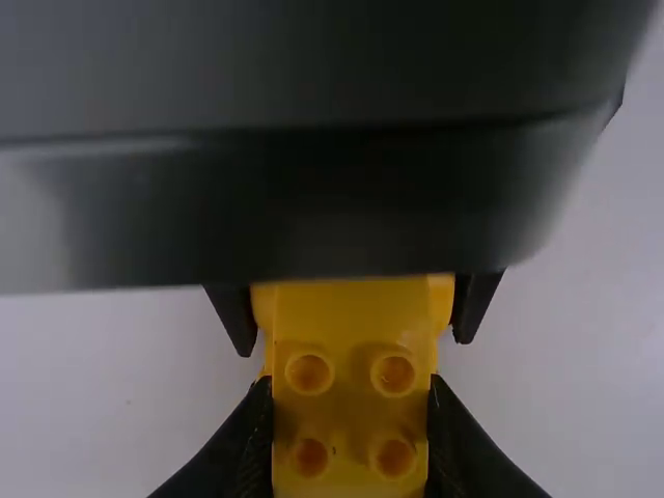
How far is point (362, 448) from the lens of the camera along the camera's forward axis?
8.0 cm

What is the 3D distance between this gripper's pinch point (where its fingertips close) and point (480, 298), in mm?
45

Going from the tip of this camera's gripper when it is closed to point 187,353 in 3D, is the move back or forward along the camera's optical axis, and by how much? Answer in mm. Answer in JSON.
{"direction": "forward", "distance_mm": 44}

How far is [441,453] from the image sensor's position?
69mm

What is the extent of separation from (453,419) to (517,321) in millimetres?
78

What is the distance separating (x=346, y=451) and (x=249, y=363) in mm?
66

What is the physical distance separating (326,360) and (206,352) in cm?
7.5

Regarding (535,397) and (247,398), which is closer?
(247,398)

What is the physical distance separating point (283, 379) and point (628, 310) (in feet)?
0.401

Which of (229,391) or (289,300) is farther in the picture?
(229,391)

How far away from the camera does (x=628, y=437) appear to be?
0.448 feet

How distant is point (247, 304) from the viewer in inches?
4.27

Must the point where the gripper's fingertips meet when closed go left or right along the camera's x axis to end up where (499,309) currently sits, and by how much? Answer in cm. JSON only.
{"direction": "right", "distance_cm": 5.3}

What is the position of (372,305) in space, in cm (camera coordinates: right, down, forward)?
(0.7, 1.1, 8.3)

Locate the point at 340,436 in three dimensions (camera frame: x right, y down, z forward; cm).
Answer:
(0.0, 3.6, 8.0)

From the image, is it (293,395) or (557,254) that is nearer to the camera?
(293,395)

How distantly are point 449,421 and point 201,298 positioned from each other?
0.317 feet

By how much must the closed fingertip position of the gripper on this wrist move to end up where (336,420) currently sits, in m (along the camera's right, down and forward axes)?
(-0.001, -0.001, -0.015)

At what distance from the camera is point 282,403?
0.264 feet

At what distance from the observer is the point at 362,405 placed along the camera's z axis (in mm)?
80

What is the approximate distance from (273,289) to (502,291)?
0.269 feet

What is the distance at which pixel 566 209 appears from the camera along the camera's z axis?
0.133 metres

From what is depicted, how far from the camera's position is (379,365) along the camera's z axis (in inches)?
3.17

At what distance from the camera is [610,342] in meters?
0.136

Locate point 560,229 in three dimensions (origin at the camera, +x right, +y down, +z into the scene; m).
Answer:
(0.074, -0.008, 0.136)
